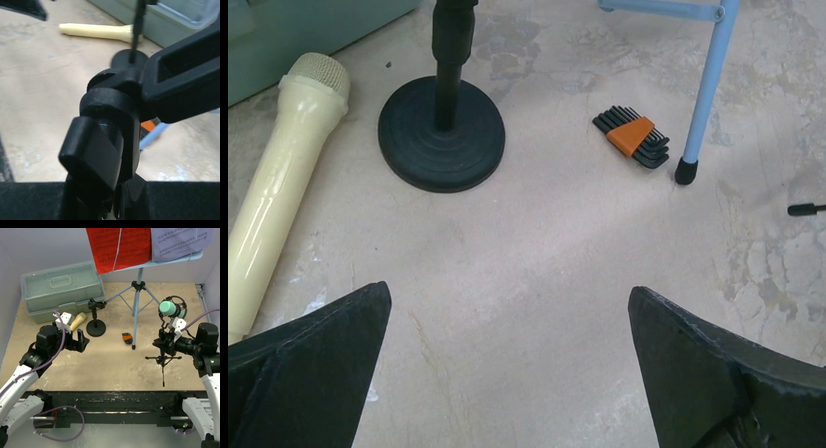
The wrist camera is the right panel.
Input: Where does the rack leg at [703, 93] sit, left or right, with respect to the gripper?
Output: right
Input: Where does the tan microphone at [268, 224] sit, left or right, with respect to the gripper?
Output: left
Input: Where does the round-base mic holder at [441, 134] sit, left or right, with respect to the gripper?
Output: left
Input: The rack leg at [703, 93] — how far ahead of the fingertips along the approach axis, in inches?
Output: 9.1 inches
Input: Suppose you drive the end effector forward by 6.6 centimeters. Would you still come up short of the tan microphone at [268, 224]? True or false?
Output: true
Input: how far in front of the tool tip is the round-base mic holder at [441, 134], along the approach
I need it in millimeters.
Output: 204 millimeters
